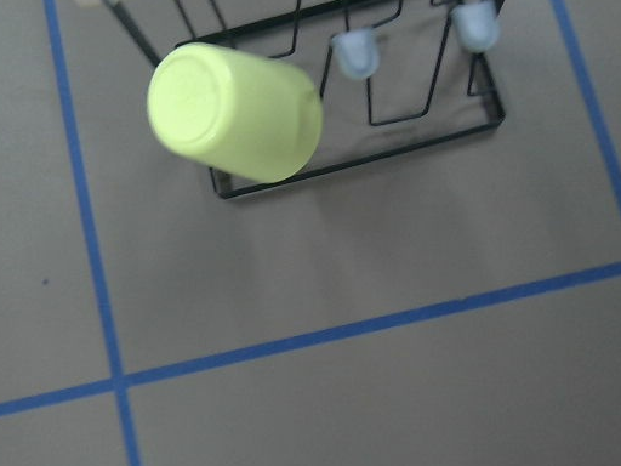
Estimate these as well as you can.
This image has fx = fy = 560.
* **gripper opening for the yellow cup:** 6 cm.
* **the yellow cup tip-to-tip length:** 10 cm.
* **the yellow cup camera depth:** 28 cm.
